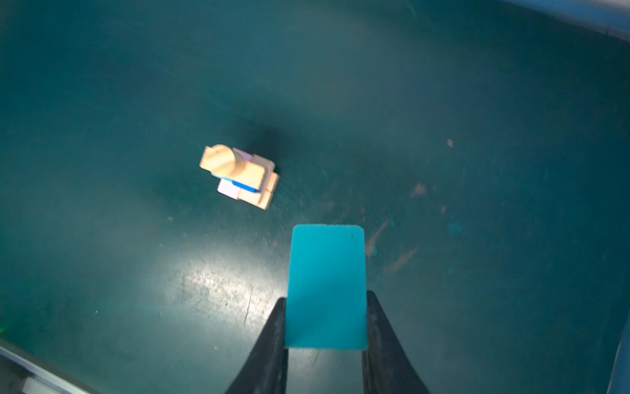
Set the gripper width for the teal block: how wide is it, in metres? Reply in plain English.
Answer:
About 0.029 metres.
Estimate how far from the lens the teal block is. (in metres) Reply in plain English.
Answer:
The depth is 0.082 metres.
